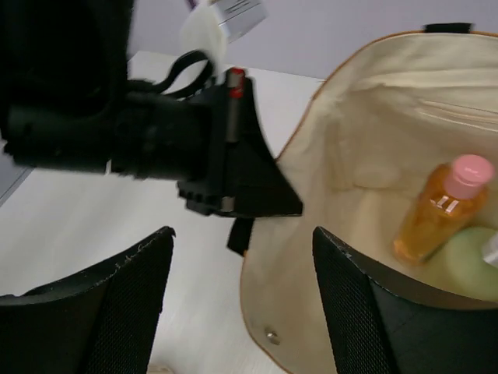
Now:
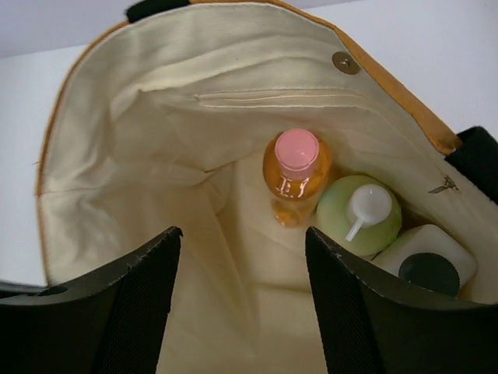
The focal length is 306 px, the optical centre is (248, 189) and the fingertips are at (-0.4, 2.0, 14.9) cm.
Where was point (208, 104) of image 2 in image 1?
[423, 112]
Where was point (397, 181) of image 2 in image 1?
out of view
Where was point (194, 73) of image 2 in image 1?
[435, 82]
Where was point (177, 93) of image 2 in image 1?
[408, 94]
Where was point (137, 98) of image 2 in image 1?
[373, 88]
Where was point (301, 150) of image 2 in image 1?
[476, 169]
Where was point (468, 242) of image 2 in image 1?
out of view
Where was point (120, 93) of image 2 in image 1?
[368, 78]
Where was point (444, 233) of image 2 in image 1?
out of view
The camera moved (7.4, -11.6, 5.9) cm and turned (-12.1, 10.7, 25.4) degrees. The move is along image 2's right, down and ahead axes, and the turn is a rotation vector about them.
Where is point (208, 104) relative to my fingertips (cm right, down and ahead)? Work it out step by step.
Match in image 1: (423, 112)
Lens distortion: small
With the camera's turn undone = (423, 112) rotated by (12.1, -10.7, -25.4) degrees = (305, -10)
Parallax in y = -10 - 104 = -114 px
Pixels from centre = -10 - 189 = -199 px
Depth = (focal length × move down - pixels from centre × move ahead) / parallax = (306 × (-11.6) - (-199) × 5.9) / (-114) = (-3549.6 - (-1174.1)) / (-114) = -2375.5 / (-114) = 20.8 cm
Right of the camera = (x - centre x) × depth / focal length = (208 - 248) × 20.8 / 306 = -2.7 cm
Down from the camera = (y - centre y) × depth / focal length = (104 - 189) × 20.8 / 306 = -5.8 cm
From the fingertips = (right, down, depth) - fingertips = (-2.7, -5.8, 20.8) - (-0.4, 2.0, 14.9) = (-2.3, -7.8, 5.9) cm
Would closing now pinch that exact spot? no
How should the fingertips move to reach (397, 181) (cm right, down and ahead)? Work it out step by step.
Match in image 1: out of view, so can't triangulate
Depth ≈ 24.1 cm
Right of the camera = (x - centre x) × depth / focal length = (397 - 248) × 24.1 / 306 = 11.7 cm
Down from the camera = (y - centre y) × depth / focal length = (181 - 189) × 24.1 / 306 = -0.6 cm
From the fingertips = (right, down, depth) - fingertips = (11.7, -0.6, 24.1) - (-0.4, 2.0, 14.9) = (12.1, -2.6, 9.2) cm
Would closing now pinch that exact spot? no
